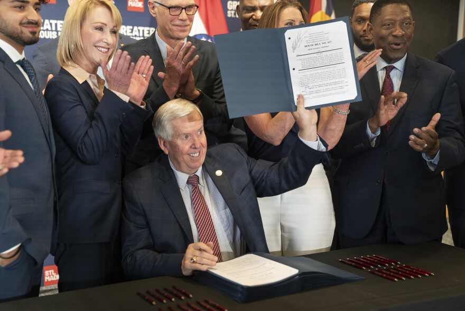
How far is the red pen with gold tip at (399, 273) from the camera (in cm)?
192.6
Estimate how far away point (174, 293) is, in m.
1.77
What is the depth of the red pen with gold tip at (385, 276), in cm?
190.9
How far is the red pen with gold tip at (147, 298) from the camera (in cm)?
172.0
